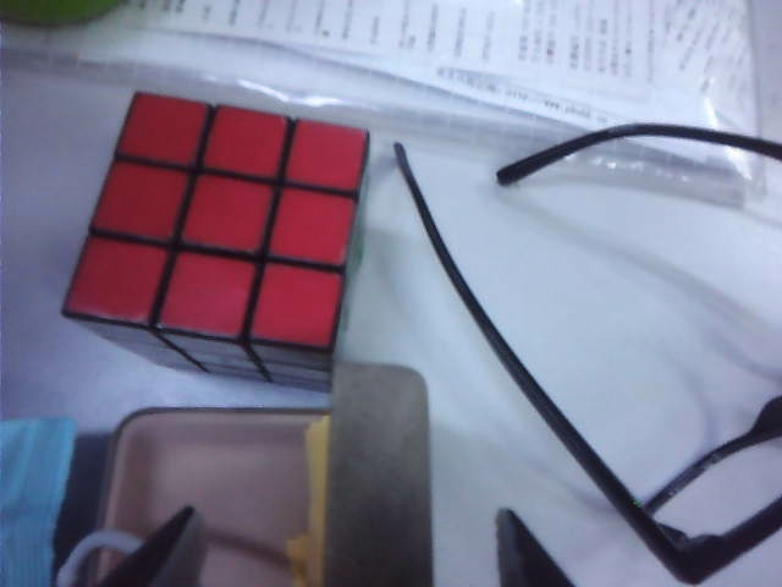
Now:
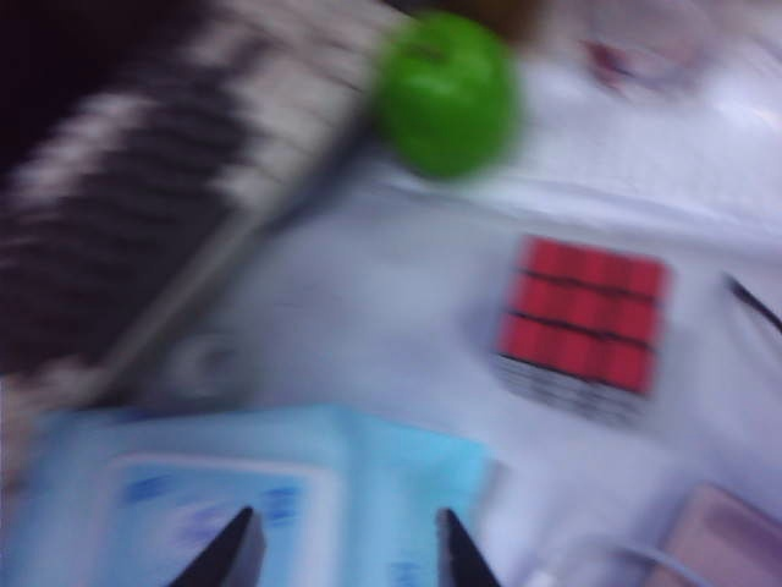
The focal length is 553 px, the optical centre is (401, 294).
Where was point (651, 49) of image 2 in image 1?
out of view
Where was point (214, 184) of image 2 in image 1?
out of view
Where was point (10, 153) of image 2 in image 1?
out of view
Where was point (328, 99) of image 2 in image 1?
out of view
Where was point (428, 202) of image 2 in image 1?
[5, 59]
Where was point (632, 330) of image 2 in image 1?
[310, 244]
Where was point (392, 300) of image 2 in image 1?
out of view
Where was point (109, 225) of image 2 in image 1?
out of view
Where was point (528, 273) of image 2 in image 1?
[122, 154]
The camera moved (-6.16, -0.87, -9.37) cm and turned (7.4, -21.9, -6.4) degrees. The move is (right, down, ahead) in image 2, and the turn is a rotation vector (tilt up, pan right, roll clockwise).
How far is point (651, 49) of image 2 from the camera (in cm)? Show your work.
Match in image 1: out of view, so can't triangulate
Depth by eye ~ 31.0 cm
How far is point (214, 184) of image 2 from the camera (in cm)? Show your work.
Match in image 1: out of view, so can't triangulate
Depth by eye ~ 31.7 cm
